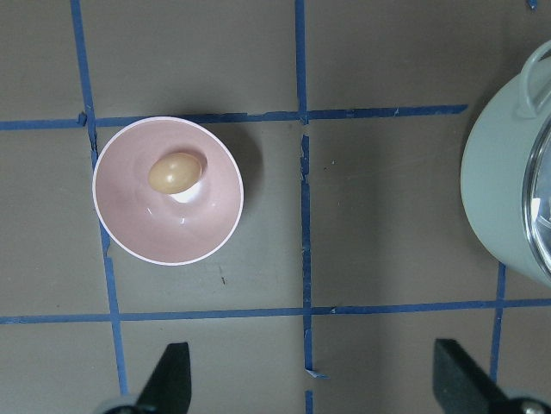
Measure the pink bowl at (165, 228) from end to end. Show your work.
True size ≈ 14.9 cm
Endpoints: (104, 149), (230, 233)
Apparent size = √((230 − 104)² + (233 − 149)²) = 151 px
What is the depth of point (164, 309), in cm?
49.4
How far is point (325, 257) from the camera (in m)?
0.481
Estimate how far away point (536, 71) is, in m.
0.361
